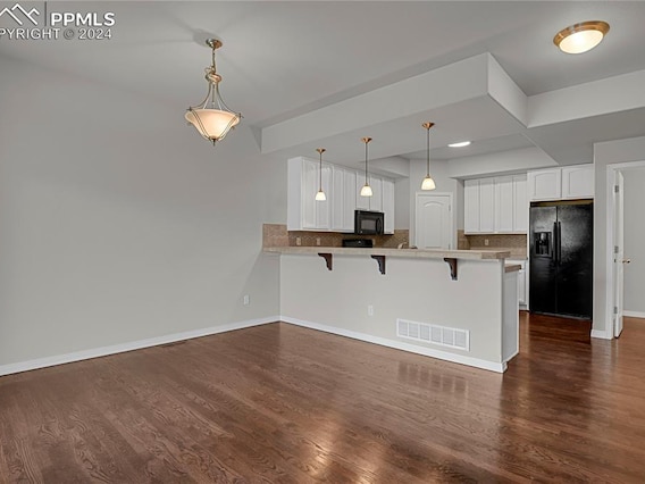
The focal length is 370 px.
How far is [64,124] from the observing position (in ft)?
11.6

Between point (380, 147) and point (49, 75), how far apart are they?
348 centimetres

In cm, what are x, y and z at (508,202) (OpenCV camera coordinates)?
(334, -70, 644)

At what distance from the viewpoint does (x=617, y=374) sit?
3096 millimetres

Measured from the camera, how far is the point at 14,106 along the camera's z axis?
3.27 meters

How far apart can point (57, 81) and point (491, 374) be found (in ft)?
15.6

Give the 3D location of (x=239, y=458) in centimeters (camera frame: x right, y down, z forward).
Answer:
(-44, 116, 197)

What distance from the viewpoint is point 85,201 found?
3.64m

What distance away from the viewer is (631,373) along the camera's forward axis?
10.2 ft

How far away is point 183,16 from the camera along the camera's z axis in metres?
2.57

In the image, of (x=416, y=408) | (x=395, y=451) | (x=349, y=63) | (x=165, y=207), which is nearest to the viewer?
(x=395, y=451)

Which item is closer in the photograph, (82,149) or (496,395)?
(496,395)

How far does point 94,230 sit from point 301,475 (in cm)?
312

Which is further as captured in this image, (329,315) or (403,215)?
(403,215)

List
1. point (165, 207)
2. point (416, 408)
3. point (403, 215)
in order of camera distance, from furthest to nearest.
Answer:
point (403, 215), point (165, 207), point (416, 408)

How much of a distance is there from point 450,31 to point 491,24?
27cm

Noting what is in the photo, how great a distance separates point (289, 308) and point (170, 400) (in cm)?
266

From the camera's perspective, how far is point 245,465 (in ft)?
6.28

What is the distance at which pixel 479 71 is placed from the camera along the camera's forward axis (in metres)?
2.93

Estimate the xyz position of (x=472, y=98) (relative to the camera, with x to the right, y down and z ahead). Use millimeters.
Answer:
(1252, -1192, 2985)

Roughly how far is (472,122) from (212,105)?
8.86 ft

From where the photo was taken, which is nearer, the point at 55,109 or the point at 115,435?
the point at 115,435

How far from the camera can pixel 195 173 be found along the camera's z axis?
4441 millimetres
